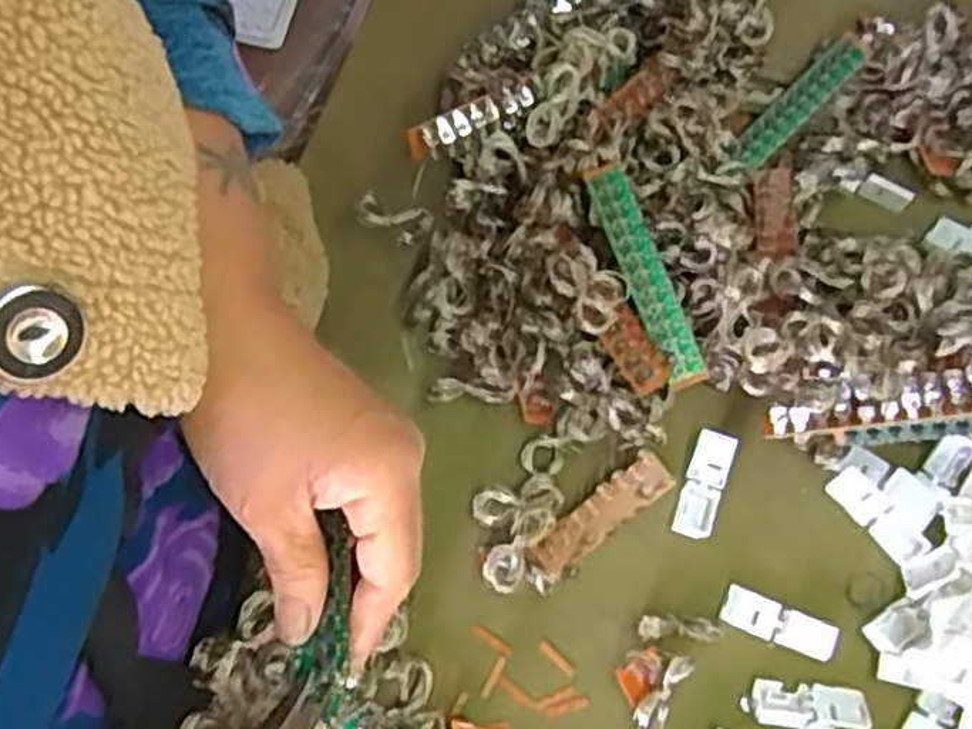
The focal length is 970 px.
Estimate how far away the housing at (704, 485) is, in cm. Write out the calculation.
Edge pixels: (720, 432), (687, 539)
Actual span ≈ 5.8 cm
Span in the image = √((720 − 687)² + (539 − 432)²) = 112 px
Distance = focal length × actual span / span in the image = 970 × 5.8 / 112 = 50.2 cm
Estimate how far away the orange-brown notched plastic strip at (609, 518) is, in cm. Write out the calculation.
Edge pixels: (533, 571), (664, 464)
Actual span ≈ 8.7 cm
Span in the image = √((664 − 533)² + (571 − 464)²) = 169 px
Distance = focal length × actual span / span in the image = 970 × 8.7 / 169 = 49.9 cm
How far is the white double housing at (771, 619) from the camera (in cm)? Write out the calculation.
Edge pixels: (723, 602), (835, 650)
Actual span ≈ 6.1 cm
Span in the image = √((835 − 723)² + (650 − 602)²) = 122 px
Distance = focal length × actual span / span in the image = 970 × 6.1 / 122 = 48.5 cm
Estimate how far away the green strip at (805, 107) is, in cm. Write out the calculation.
Edge pixels: (737, 165), (864, 37)
Actual span ≈ 10.7 cm
Span in the image = √((864 − 737)² + (165 − 37)²) = 180 px
Distance = focal length × actual span / span in the image = 970 × 10.7 / 180 = 57.7 cm
